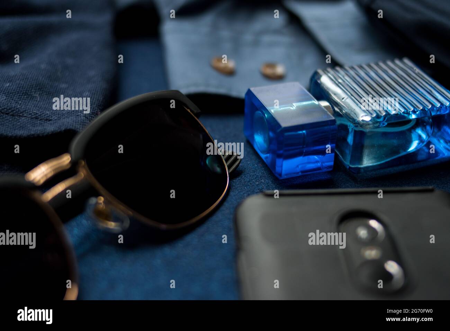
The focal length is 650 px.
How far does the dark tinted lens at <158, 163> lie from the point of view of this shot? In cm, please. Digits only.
22.2

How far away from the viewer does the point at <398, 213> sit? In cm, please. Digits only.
21.8

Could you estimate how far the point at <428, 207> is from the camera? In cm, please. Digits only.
22.1

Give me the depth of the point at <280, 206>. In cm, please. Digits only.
21.8

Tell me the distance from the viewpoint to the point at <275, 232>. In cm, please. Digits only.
21.0

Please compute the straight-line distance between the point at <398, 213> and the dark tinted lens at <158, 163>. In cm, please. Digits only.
8.3

